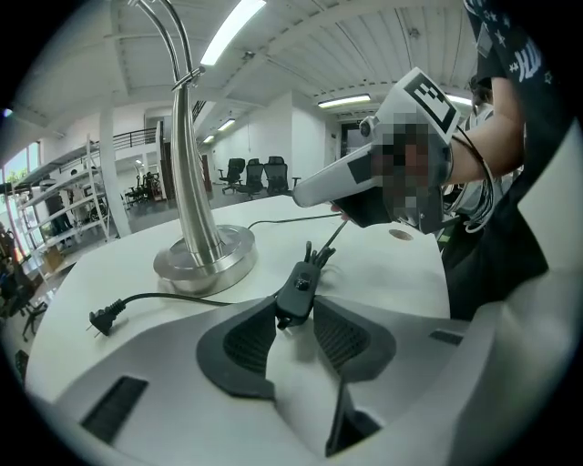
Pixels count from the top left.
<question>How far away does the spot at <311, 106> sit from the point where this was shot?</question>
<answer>The spot at <311, 106> sits about 9.1 feet away.</answer>
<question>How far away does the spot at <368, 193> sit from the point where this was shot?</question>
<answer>The spot at <368, 193> sits about 0.4 feet away.</answer>
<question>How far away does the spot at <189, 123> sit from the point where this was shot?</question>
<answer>The spot at <189, 123> sits about 0.4 feet away.</answer>
